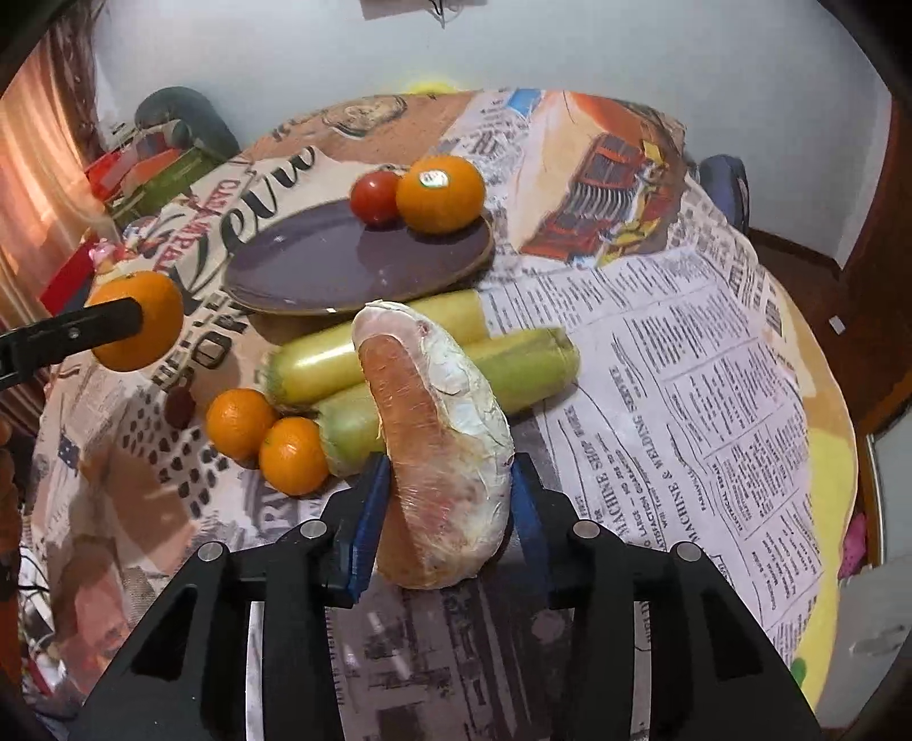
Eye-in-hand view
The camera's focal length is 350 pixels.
Would the tomato @ x=371, y=196 lead if the tomato @ x=371, y=196 and the peeled pomelo segment @ x=442, y=418 got reeled in toward the camera together?
=> No.
Scanning the photo from top to bottom, do you reach the peeled pomelo segment @ x=442, y=418 after the tomato @ x=371, y=196?
=> Yes.
Judging sizes from this photo as if everything were the same distance away, would you underestimate or overestimate the size of the peeled pomelo segment @ x=442, y=418 relative to the tomato @ x=371, y=196?
=> Overestimate.
If the image were cropped to keep only x < width / 2, would the part of the dark round plate @ x=318, y=261 be cut out?
=> No.
Suppose a fan blew on the dark round plate @ x=318, y=261 from the side that faces the centre of the picture. Which way would it get pushed, right or left?
=> Left.
